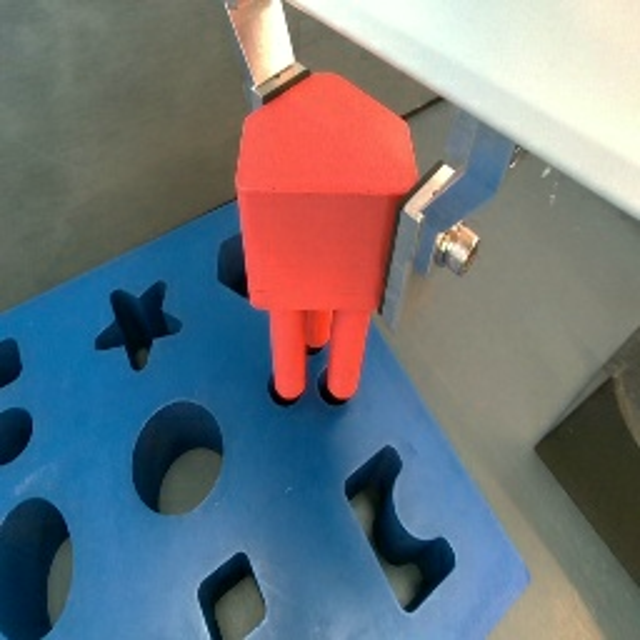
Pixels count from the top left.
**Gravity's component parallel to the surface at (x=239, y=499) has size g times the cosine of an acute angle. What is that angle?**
about 89°

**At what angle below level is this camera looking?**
about 54°

